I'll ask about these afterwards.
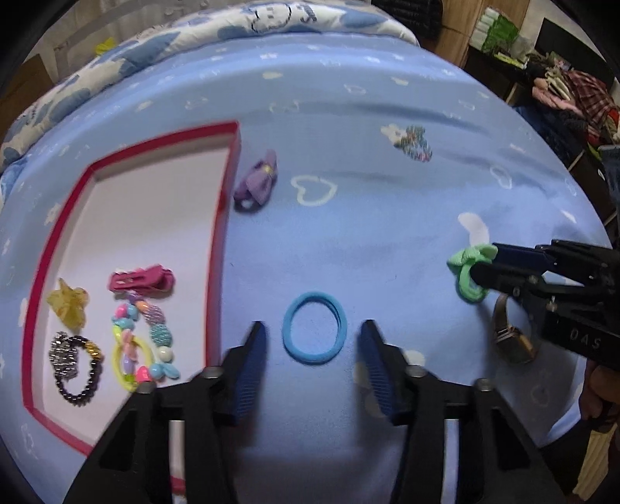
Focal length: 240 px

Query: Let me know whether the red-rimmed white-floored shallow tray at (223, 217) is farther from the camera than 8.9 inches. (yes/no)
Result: no
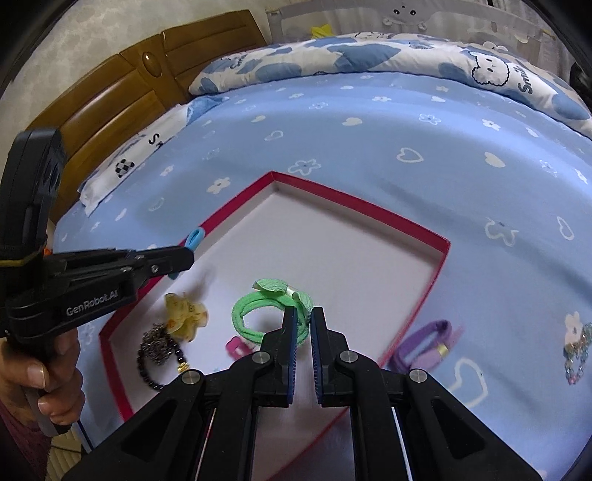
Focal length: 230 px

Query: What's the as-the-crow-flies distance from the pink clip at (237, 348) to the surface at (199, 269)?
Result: 4.3 inches
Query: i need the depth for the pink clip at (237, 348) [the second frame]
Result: 6.1 inches
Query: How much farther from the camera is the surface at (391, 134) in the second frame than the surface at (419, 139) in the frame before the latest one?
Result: 2.3 inches
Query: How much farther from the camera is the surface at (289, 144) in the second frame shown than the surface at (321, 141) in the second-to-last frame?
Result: 5.0 inches
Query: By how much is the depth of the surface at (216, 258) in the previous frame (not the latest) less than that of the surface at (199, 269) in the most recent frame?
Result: 3.5 inches
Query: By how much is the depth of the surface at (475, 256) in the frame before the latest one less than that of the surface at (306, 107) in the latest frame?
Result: 11.9 inches
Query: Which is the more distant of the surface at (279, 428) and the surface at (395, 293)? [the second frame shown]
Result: the surface at (395, 293)
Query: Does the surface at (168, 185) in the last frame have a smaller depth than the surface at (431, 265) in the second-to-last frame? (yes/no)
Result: no
